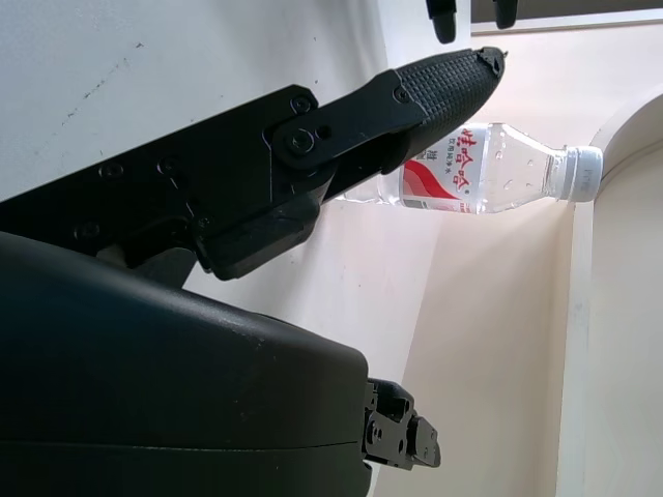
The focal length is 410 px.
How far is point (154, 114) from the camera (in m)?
0.151
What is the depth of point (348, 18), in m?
0.298
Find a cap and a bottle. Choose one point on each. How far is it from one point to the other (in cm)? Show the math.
Cap: pixel (583, 161), depth ≈ 23.7 cm
Bottle: pixel (484, 170), depth ≈ 24.5 cm
Difference in the image plane ≈ 5.7 cm
Depth difference = 24.5 - 23.7 = 0.8 cm
Distance = sqrt(difference in the image plane^2 + depth difference^2) = sqrt(5.7^2 + 0.8^2) = 5.8 cm
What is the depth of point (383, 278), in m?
0.525
